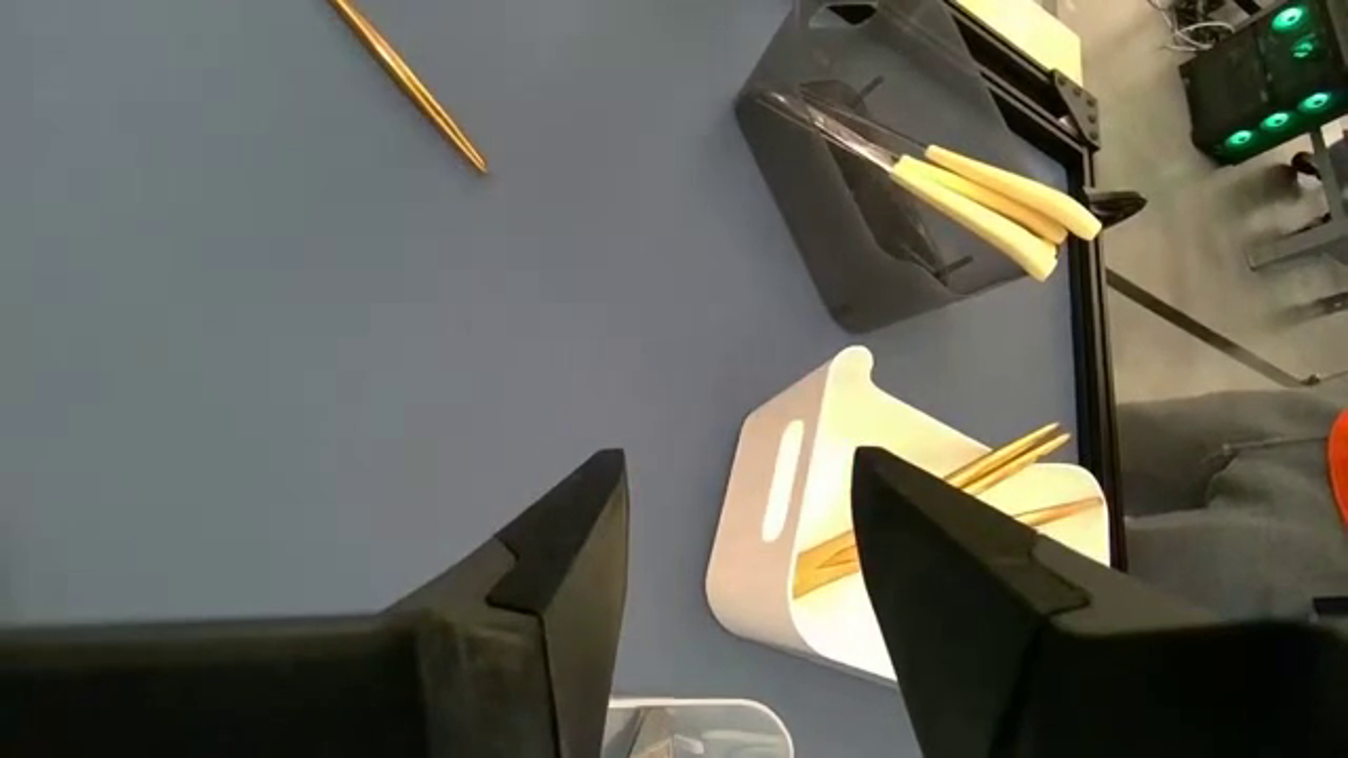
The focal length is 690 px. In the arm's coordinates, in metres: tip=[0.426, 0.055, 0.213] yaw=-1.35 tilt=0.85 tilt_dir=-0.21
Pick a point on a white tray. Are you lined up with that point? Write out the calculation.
White tray: at (788, 464)
Going straight down, the gripper lands at: (476, 594)
Gap right in the picture: about 0.120 m
Gap up in the picture: about 0.057 m
Picture right, in the arm's axes = (cos(yaw), sin(yaw)) = (cos(-1.35), sin(-1.35)) = (0.219, -0.976)
Picture up, in the arm's axes = (-sin(yaw), cos(yaw)) = (0.976, 0.219)
Move = gap right * picture right + gap up * picture up = 0.120 * (0.219, -0.976) + 0.057 * (0.976, 0.219) = (0.082, -0.105) m
New position = tip + move = (0.426, 0.055) + (0.082, -0.105) = (0.508, -0.050) m
Length of the move = sqrt(0.082^2 + (-0.105)^2) = 0.133 m
Lined up (within 0.02 m)? 0.133 >= 0.02, so no
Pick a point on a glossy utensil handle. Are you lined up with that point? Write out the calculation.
Glossy utensil handle: at (1037, 196)
Going straight down, the gripper lands at: (476, 594)
Gap right in the picture: about 0.280 m
Gap up in the picture: about 0.228 m
Picture right, in the arm's axes = (cos(yaw), sin(yaw)) = (cos(-1.35), sin(-1.35)) = (0.219, -0.976)
Picture up, in the arm's axes = (-sin(yaw), cos(yaw)) = (0.976, 0.219)
Move = gap right * picture right + gap up * picture up = 0.280 * (0.219, -0.976) + 0.228 * (0.976, 0.219) = (0.284, -0.223) m
New position = tip + move = (0.426, 0.055) + (0.284, -0.223) = (0.710, -0.168) m
Length of the move = sqrt(0.284^2 + (-0.223)^2) = 0.361 m
Lined up (within 0.02 m)? 0.361 >= 0.02, so no
